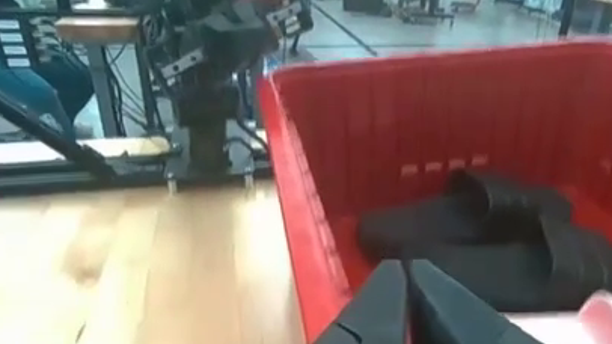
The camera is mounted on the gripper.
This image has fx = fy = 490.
Where in the image can you see the black slides? If something is missing from the image, reply N/A. 516,231
